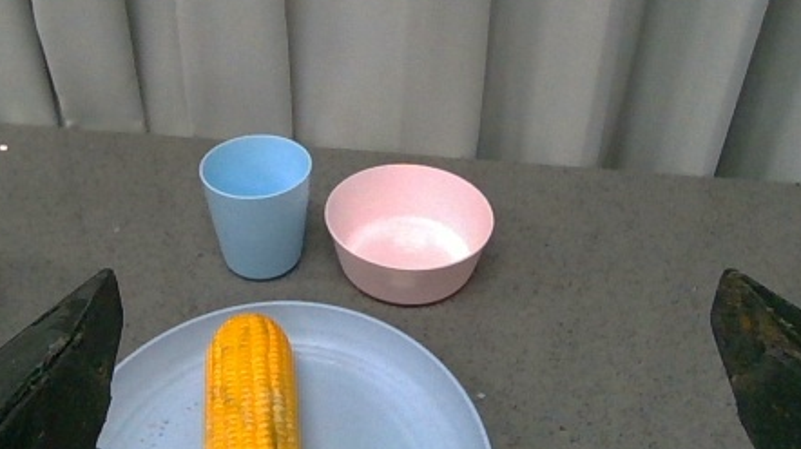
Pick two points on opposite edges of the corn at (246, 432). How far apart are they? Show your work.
Physical size ≈ 4.5 cm
Opposite edges: (207, 432), (298, 432)
Size in the image = 298 - 207 = 91 px
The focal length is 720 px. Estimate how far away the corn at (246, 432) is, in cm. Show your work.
Distance from the camera = focal length × physical size / size in the image = 720 × 4.5 / 91 = 35.6 cm
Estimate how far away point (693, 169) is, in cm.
64.4
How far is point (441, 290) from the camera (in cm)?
48.7
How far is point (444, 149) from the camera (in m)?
0.663
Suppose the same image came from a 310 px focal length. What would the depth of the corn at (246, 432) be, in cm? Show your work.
Distance from the camera = focal length × physical size / size in the image = 310 × 4.5 / 91 = 15.3 cm
